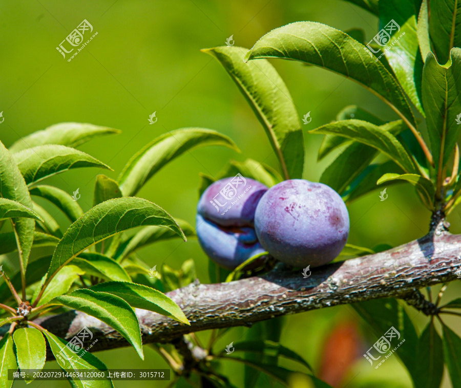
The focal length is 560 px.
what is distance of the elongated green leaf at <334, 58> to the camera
Around 10 inches

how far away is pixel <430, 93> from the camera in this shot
Around 10 inches

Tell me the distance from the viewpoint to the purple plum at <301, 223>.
Around 10 inches

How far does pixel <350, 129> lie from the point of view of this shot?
Around 10 inches

